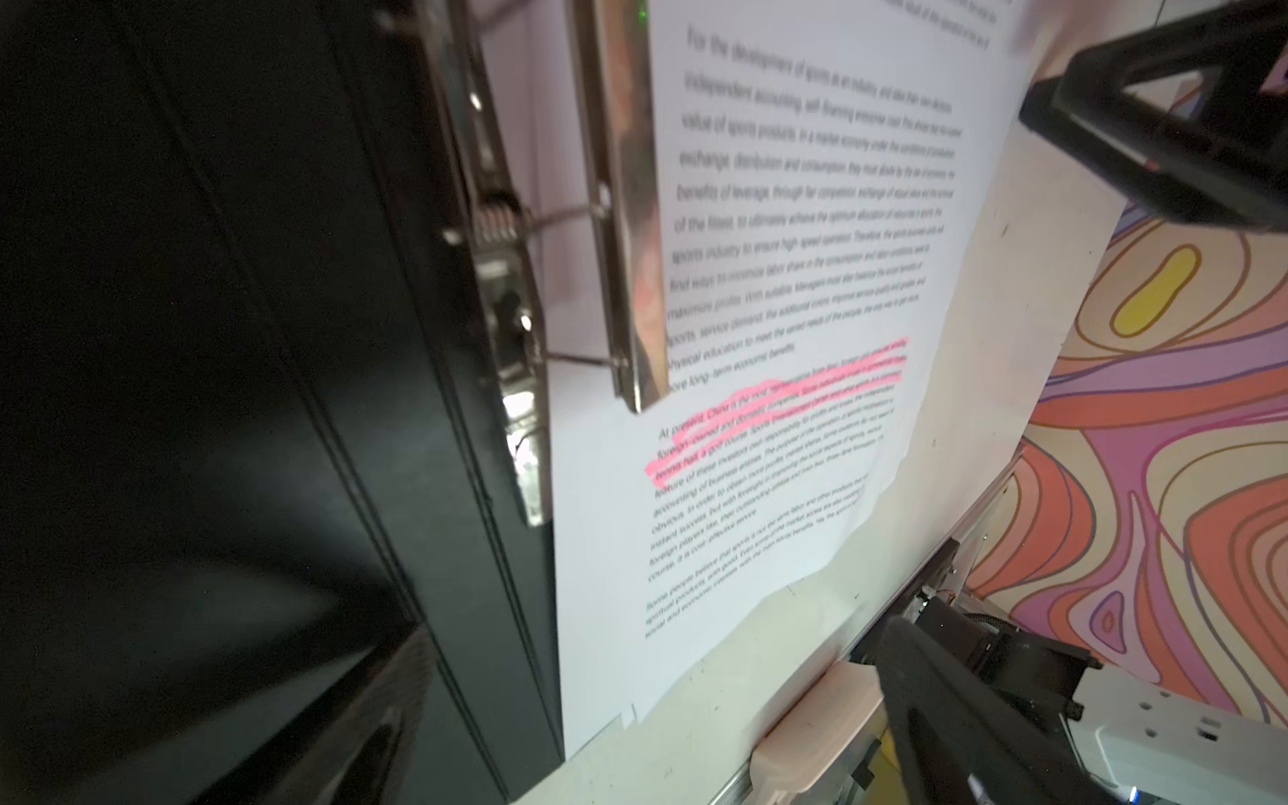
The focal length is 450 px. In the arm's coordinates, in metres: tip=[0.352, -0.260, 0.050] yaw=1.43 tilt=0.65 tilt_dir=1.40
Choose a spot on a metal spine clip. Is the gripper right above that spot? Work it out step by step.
Metal spine clip: pixel (621, 208)
Spot straight below the gripper: (557, 545)
Gap right in the image ≈ 0.005 m
Gap up in the image ≈ 0.080 m
Image right, in the arm's axes = (cos(yaw), sin(yaw)) = (cos(1.43), sin(1.43)) = (0.140, 0.990)
Image up, in the arm's axes = (-sin(yaw), cos(yaw)) = (-0.990, 0.140)
Move = gap right × image right + gap up × image up = 0.005 × (0.140, 0.990) + 0.080 × (-0.990, 0.140) = (-0.079, 0.016) m
Goal = tip + move = (0.352, -0.260) + (-0.079, 0.016) = (0.273, -0.244) m
Length of the move = √((-0.079)² + 0.016²) = 0.081 m
Lined up (within 0.02 m)? 0.081 ≥ 0.02, so no
